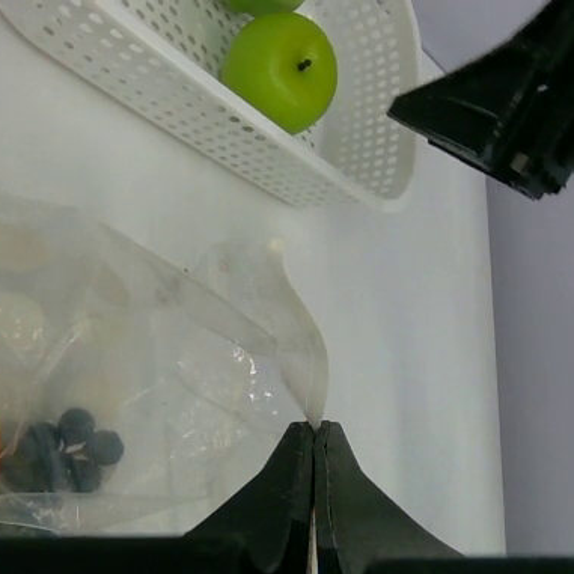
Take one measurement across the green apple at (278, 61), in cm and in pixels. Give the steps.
Real span ≈ 7.6 cm
Opposite edges: (240, 33), (330, 99)
Span in the image = sqrt((330 - 240)^2 + (99 - 33)^2) = 112 px
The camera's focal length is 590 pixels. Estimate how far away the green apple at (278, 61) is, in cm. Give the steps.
Distance = focal length * real span / span in the image = 590 * 7.6 / 112 = 40.0 cm
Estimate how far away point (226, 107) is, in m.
0.330
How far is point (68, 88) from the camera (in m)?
0.340
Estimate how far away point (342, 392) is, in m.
0.522
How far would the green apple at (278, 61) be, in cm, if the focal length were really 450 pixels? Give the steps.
Distance = focal length * real span / span in the image = 450 * 7.6 / 112 = 30.5 cm
